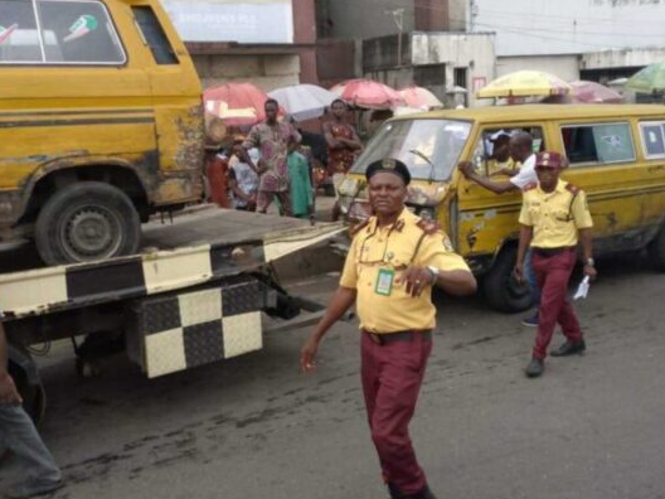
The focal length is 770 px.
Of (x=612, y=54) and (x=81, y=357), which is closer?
(x=81, y=357)

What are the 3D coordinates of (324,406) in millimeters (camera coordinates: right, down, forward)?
(-53, 1011, 4995)

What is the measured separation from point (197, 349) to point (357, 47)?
18273 mm

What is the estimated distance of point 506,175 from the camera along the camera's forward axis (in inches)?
271

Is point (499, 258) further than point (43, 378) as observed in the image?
Yes

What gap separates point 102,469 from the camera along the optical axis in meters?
4.20

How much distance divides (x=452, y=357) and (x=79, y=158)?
10.0 ft

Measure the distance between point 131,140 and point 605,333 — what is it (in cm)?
404

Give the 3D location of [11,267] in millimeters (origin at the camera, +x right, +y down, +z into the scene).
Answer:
(-2208, 126, 5280)

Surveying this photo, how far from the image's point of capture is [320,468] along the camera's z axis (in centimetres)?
410

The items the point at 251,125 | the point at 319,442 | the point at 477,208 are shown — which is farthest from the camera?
the point at 251,125

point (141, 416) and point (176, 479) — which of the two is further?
point (141, 416)

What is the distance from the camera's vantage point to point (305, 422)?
4.73 meters

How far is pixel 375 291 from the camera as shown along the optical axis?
130 inches

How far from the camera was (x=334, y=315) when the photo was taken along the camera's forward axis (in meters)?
3.55

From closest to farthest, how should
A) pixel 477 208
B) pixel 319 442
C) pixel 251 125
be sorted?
pixel 319 442 < pixel 477 208 < pixel 251 125

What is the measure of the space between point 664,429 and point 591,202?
3354mm

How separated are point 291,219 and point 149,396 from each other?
1702 mm

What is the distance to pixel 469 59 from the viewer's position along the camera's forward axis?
70.4 ft

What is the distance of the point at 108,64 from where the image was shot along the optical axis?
4.89 m

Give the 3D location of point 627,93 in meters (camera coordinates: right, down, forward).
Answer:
(8.64, -4.55, 22.86)

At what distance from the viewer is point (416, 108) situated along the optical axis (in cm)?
1512

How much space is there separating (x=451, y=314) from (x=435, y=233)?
3910 millimetres
